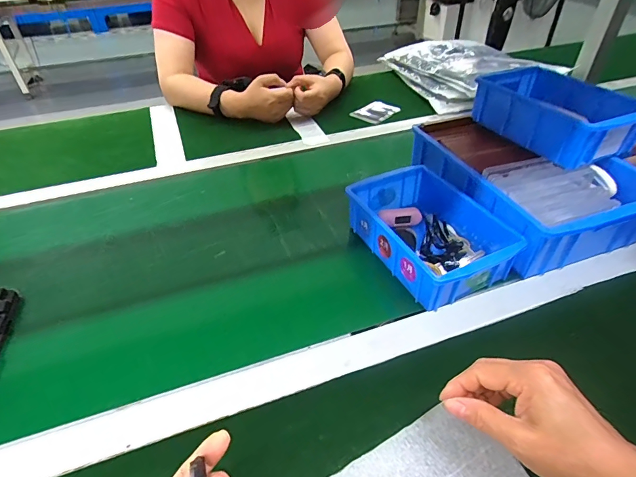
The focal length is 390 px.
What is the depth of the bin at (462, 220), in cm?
50.9
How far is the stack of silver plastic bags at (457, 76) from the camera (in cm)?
96.0
